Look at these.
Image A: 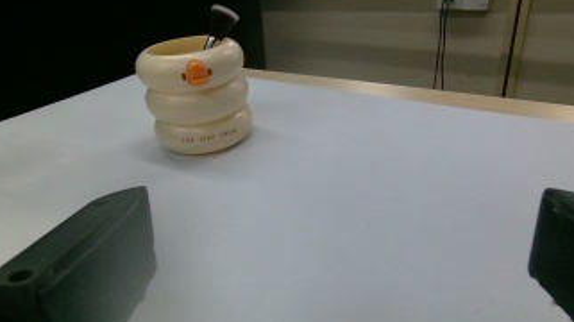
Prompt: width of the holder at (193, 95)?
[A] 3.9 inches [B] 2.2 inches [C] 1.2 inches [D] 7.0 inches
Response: A

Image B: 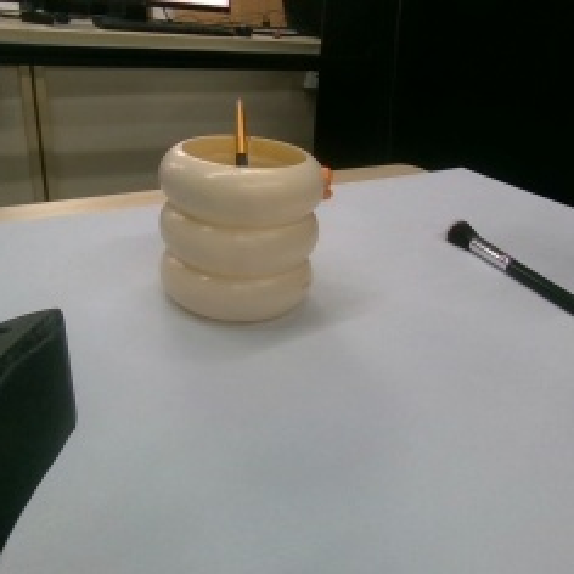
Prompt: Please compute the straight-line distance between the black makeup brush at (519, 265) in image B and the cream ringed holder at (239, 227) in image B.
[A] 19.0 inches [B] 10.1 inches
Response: B

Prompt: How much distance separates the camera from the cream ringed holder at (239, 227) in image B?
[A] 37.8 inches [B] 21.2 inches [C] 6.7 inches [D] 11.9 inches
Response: D

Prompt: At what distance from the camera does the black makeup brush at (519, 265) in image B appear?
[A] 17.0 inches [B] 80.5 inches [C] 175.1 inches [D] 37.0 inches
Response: A

